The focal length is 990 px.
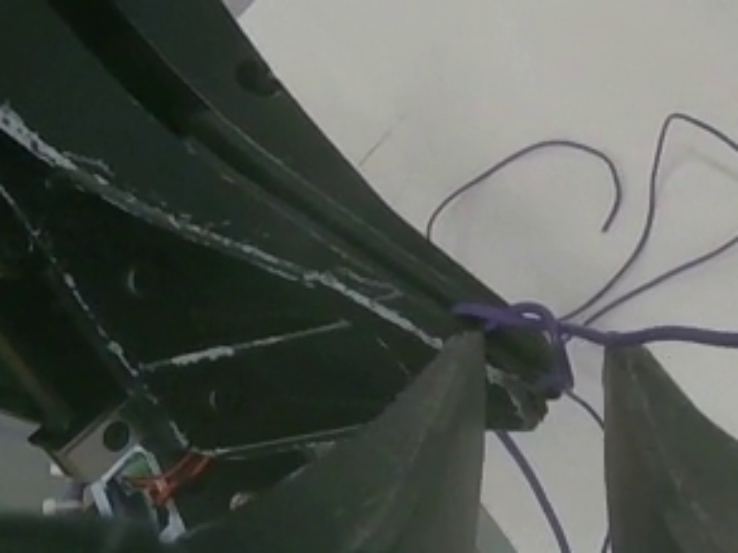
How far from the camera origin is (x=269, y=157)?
183mm

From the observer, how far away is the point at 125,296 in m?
0.20

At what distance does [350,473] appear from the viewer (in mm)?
93

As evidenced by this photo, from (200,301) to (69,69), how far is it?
4.8 centimetres

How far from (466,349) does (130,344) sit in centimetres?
8.4

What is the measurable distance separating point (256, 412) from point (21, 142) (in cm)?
6.5

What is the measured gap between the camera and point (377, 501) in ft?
0.28

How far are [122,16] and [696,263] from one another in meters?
0.26

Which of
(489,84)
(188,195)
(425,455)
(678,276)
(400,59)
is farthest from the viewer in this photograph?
(400,59)

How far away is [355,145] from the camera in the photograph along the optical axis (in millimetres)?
547

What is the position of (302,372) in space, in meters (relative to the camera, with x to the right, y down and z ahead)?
(-0.012, 0.018, 0.190)

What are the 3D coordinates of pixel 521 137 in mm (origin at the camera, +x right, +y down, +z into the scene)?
(73, -67, 468)

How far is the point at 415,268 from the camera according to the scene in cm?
17.3

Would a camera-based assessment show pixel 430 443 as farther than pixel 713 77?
No

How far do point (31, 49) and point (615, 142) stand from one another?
0.994 feet

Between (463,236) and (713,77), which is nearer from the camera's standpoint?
(713,77)

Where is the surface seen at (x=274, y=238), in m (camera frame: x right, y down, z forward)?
(-0.016, -0.007, 0.174)

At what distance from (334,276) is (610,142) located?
289mm

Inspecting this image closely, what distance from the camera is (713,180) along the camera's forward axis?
0.39 meters

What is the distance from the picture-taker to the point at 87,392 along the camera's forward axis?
8.18 inches

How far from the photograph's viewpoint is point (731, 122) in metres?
0.39

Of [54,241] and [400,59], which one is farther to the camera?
[400,59]

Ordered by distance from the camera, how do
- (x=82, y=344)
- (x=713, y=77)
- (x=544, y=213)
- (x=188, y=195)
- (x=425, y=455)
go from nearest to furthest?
(x=425, y=455), (x=188, y=195), (x=82, y=344), (x=713, y=77), (x=544, y=213)
